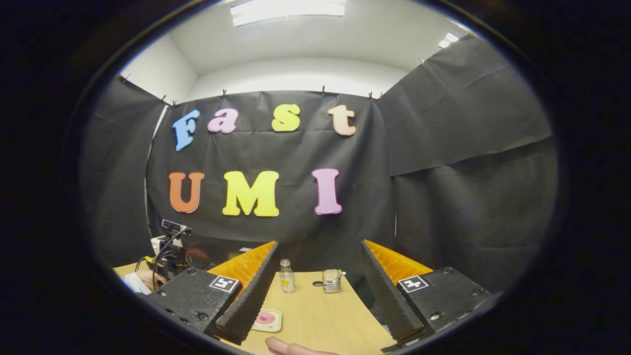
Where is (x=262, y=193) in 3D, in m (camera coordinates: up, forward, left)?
(-0.107, 0.923, 0.317)

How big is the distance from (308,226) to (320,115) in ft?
2.766

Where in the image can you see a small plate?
[266, 320]

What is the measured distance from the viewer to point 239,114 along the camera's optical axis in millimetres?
993

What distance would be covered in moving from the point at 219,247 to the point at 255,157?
0.700 meters

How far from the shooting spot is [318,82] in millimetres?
1293

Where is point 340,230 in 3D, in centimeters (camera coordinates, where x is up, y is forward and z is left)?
(-36.7, 92.9, -14.9)

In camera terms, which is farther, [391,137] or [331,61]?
[331,61]

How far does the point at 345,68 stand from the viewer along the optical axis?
1.498 m

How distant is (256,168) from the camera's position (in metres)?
0.948

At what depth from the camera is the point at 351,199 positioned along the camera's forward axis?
0.979 m

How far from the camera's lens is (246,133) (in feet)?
3.202

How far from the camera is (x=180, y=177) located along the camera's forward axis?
0.818 metres

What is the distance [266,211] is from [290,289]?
526mm

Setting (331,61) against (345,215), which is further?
(331,61)

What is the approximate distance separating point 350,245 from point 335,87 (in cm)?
144.7

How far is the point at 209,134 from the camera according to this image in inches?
36.15

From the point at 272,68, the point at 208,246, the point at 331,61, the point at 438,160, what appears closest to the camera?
the point at 438,160
